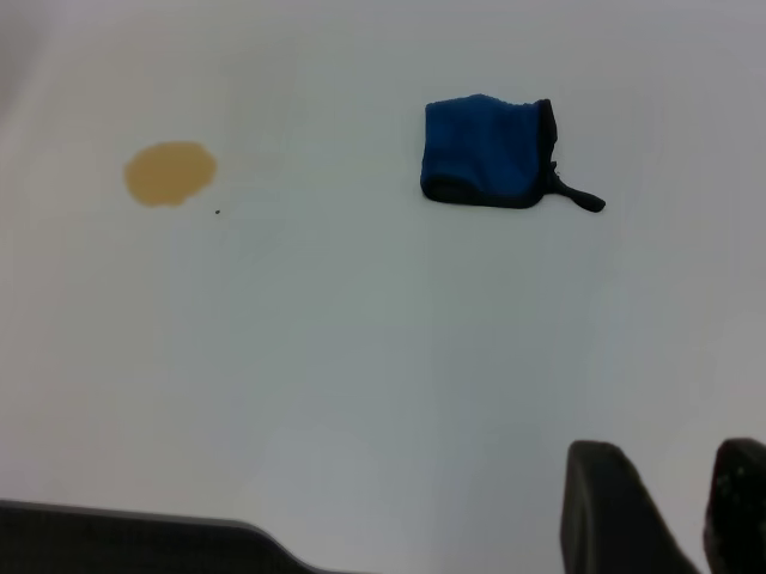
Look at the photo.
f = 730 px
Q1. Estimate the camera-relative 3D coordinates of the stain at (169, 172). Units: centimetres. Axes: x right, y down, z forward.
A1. (-17.6, -10.2, 62.0)

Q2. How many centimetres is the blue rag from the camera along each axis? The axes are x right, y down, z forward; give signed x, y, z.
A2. (9.3, -11.8, 61.2)

